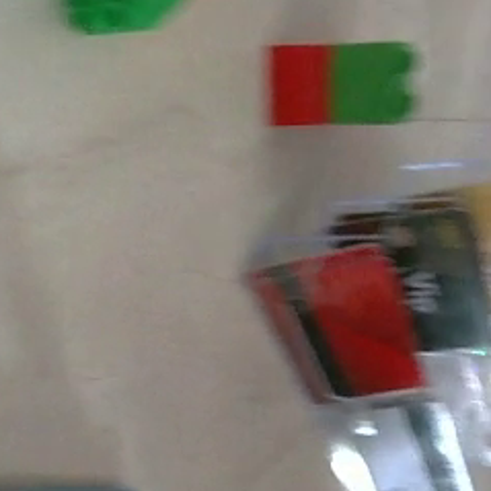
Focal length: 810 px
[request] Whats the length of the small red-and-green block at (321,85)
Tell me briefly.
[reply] I make the small red-and-green block at (321,85) about 56 mm.
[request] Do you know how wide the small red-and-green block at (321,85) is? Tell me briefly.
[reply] It measures about 30 mm.
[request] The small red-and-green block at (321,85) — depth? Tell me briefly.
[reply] 327 mm.
